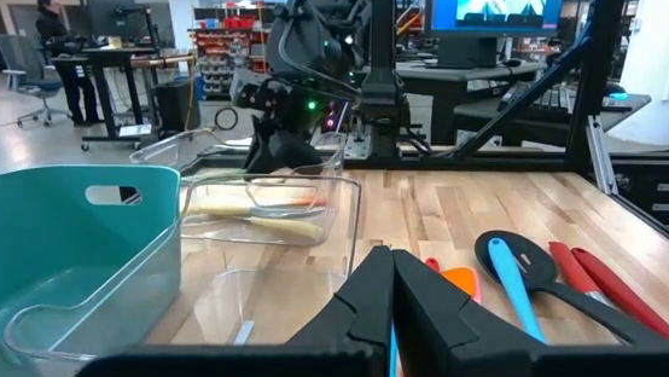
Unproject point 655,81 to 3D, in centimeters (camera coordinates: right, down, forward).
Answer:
(256.3, -85.5, 297.5)

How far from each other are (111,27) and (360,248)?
3599 mm

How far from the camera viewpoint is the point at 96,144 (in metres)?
3.32

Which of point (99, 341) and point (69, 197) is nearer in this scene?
point (99, 341)

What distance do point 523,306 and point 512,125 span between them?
0.58 meters

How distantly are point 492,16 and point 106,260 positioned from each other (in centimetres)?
108.9

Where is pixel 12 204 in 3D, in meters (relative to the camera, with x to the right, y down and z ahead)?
(-0.312, 0.016, 0.393)

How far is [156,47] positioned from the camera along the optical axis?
138.10 inches

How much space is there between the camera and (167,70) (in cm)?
385.9

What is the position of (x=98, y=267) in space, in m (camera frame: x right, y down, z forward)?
(-0.260, 0.088, 0.441)

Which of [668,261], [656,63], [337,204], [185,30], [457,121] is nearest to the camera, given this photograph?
[668,261]

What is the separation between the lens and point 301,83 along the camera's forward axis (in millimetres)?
432

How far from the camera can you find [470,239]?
487 mm

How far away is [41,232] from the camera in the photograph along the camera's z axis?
412 mm

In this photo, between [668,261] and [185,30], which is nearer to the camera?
[668,261]

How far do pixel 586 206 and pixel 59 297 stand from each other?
0.67 m

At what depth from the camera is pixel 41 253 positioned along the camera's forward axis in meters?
0.41

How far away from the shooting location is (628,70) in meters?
3.15

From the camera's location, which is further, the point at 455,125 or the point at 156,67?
the point at 156,67

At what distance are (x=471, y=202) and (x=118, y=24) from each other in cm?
364.1

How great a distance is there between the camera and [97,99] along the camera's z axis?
3673 millimetres

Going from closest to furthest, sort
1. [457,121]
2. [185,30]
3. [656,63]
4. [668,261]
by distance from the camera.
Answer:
[668,261]
[457,121]
[656,63]
[185,30]

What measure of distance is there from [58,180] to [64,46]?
3.63 m
